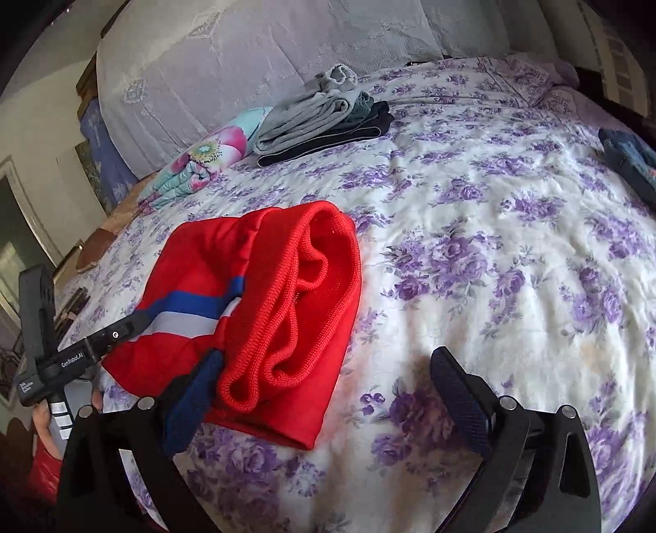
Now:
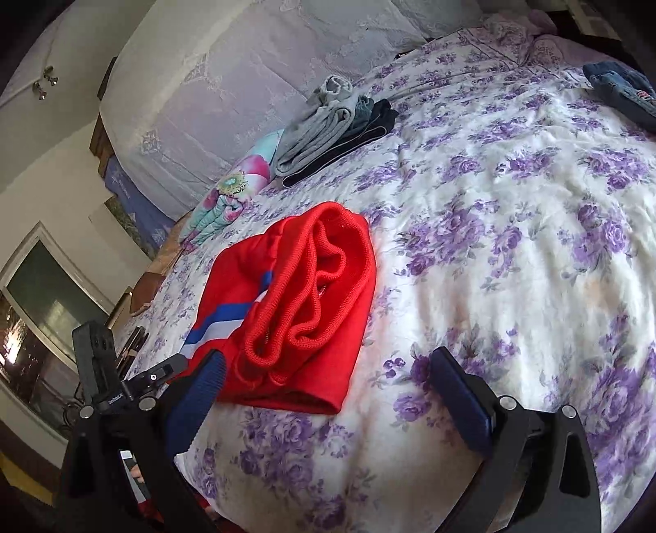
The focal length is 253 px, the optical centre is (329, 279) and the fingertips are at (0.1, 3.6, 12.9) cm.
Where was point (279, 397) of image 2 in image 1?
[241, 422]
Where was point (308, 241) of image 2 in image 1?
[295, 246]
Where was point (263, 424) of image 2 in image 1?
[217, 444]
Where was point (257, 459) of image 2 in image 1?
[209, 483]
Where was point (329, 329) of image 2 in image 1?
[309, 361]
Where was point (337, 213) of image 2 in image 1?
[329, 216]
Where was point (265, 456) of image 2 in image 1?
[220, 481]
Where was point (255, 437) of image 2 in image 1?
[206, 457]
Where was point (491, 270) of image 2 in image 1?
[491, 314]
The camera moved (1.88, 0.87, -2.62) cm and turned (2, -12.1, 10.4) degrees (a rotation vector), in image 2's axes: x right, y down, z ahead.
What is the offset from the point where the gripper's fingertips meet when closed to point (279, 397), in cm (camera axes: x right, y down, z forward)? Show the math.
Same point in image 1: (241, 422)
Lens distortion: too large to triangulate
Depth ≈ 13.3 cm
Right of the camera ≈ -2.9 cm
Down from the camera ≈ 6.8 cm
Offset = (right, down, depth) − fingertips = (-2.9, 6.8, 13.3) − (0.1, 3.6, 12.9) = (-3.0, 3.2, 0.4) cm
Is that point where the fingertips would close? no
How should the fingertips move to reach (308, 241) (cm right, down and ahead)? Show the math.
Same point in image 1: (295, 246)
Lens distortion: small
With the camera's turn undone = (295, 246) rotated by (-2, 12.1, -10.4) degrees = (344, 257)
Disparity in x = 344 − 308 = 36 px
Pixels from centre = 344 − 329 = 15 px
Depth = (focal length × move right − pixels from centre × move ahead) ÷ disparity = (253 × 1.88 − 15 × (-2.62)) ÷ 36 = (475.64 − (-39.3)) ÷ 36 = 514.94 ÷ 36 = 14.3 cm
Right of the camera = (x − centre x) × depth ÷ focal length = (308 − 329) × 14.3 ÷ 253 = -1.2 cm
Down from the camera = (y − centre y) × depth ÷ focal length = (241 − 279) × 14.3 ÷ 253 = -2.1 cm
Offset = (right, down, depth) − fingertips = (-1.2, -2.1, 14.3) − (0.1, 3.6, 12.9) = (-1.3, -5.7, 1.4) cm
Is that point where the fingertips would close? no
